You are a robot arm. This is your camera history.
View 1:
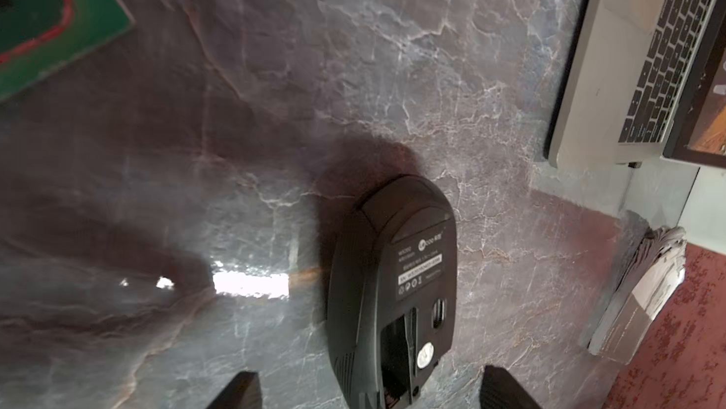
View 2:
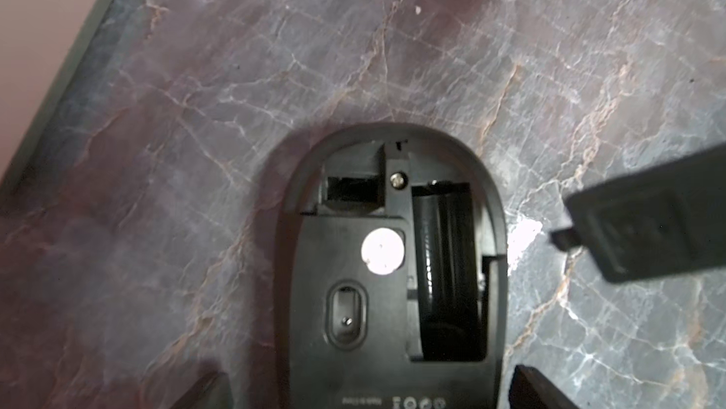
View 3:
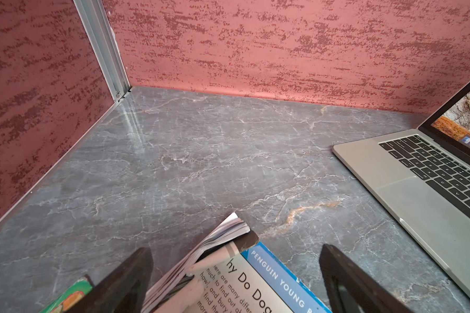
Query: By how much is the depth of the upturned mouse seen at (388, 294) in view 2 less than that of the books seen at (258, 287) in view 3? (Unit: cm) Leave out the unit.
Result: 7.7
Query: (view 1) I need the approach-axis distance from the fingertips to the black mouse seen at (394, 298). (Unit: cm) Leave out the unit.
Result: 2.6
